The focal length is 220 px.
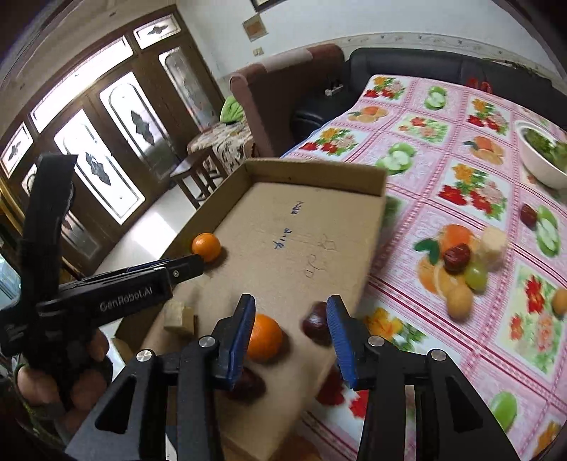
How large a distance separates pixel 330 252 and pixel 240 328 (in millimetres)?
138

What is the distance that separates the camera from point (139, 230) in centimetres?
230.7

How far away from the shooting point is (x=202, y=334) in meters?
0.186

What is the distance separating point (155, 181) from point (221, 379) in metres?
3.190

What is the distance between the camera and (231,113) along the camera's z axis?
2.069 metres

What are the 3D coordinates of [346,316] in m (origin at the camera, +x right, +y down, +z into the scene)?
(0.026, 0.034, 0.095)

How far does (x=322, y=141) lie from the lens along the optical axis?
35.4 centimetres

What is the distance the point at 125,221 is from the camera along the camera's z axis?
2383 millimetres

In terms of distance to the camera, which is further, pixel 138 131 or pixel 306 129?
pixel 138 131

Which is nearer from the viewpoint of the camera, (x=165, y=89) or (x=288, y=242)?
(x=288, y=242)

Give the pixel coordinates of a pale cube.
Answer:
[493,243]

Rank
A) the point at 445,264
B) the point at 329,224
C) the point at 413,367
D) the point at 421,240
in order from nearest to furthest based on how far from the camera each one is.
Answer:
the point at 413,367
the point at 445,264
the point at 421,240
the point at 329,224

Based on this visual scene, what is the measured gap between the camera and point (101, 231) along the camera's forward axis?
212.4 cm

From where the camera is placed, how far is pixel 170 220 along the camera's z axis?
6.912 feet

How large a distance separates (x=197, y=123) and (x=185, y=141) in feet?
1.071

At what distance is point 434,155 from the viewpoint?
25.1 cm

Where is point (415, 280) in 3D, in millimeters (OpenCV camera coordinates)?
(110, 32, 167)

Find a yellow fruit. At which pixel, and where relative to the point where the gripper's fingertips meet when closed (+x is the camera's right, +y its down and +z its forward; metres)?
(459, 303), offset (0.129, 0.009, -0.005)

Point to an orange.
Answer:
(264, 339)

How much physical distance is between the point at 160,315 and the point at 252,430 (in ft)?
0.555

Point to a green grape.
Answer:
(477,277)

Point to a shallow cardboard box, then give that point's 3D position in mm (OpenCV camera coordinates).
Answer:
(376,177), at (96, -73, 220)

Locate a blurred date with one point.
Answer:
(316, 323)
